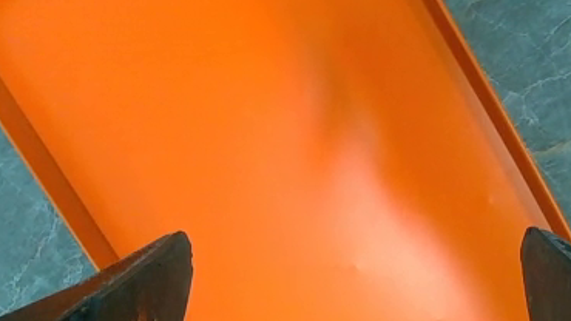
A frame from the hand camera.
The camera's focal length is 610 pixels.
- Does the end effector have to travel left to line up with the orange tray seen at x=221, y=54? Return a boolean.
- true
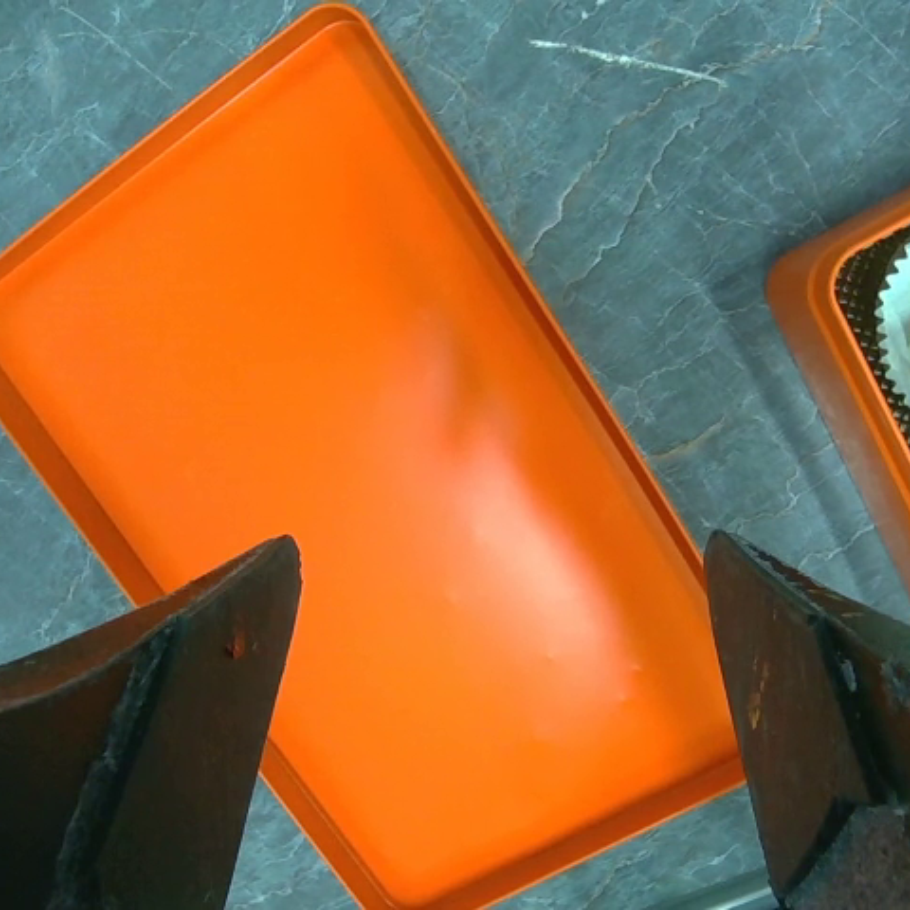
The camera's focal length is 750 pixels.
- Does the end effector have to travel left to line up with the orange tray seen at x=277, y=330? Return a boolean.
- true
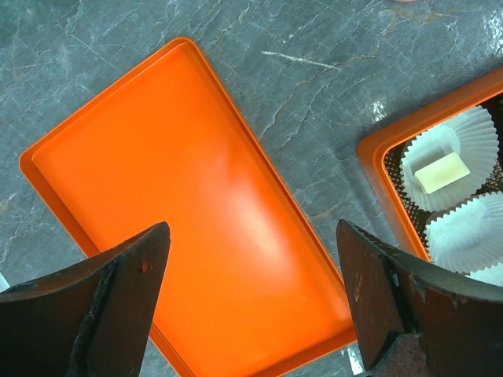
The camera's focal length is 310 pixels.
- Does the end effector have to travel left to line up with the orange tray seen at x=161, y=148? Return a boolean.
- true
